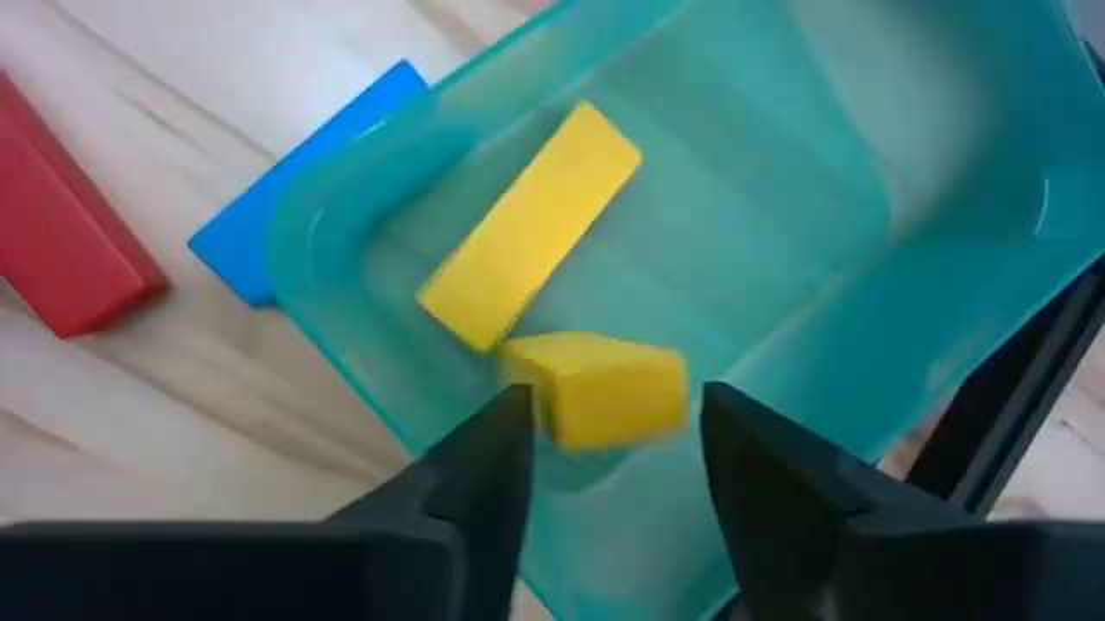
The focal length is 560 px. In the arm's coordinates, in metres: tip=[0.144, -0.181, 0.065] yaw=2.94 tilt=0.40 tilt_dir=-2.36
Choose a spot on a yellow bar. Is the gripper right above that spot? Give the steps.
Yellow bar: pixel (527, 225)
Where the gripper would land: (617, 409)
Gap right in the image ~ -0.009 m
Gap up in the image ~ 0.043 m
Image right, in the arm's axes = (cos(yaw), sin(yaw)) = (cos(2.94), sin(2.94)) = (-0.980, 0.200)
Image up, in the arm's axes = (-sin(yaw), cos(yaw)) = (-0.200, -0.980)
Move = gap right * image right + gap up * image up = -0.009 * (-0.980, 0.200) + 0.043 * (-0.200, -0.980) = (0.000, -0.044) m
Target = tip + move = (0.144, -0.181) + (0.000, -0.044) = (0.144, -0.225) m
Length of the move = sqrt(0.000**2 + (-0.044)**2) = 0.044 m
Lined up (within 0.02 m)? 0.044 >= 0.02, so no
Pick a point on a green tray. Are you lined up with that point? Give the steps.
Green tray: pixel (829, 190)
Where the gripper would land: (617, 409)
Gap right in the image ~ 0.107 m
Gap up in the image ~ 0.062 m
Image right, in the arm's axes = (cos(yaw), sin(yaw)) = (cos(2.94), sin(2.94)) = (-0.980, 0.200)
Image up, in the arm's axes = (-sin(yaw), cos(yaw)) = (-0.200, -0.980)
Move = gap right * image right + gap up * image up = 0.107 * (-0.980, 0.200) + 0.062 * (-0.200, -0.980) = (-0.117, -0.039) m
Target = tip + move = (0.144, -0.181) + (-0.117, -0.039) = (0.027, -0.220) m
Length of the move = sqrt((-0.117)**2 + (-0.039)**2) = 0.123 m
Lined up (within 0.02 m)? 0.123 >= 0.02, so no
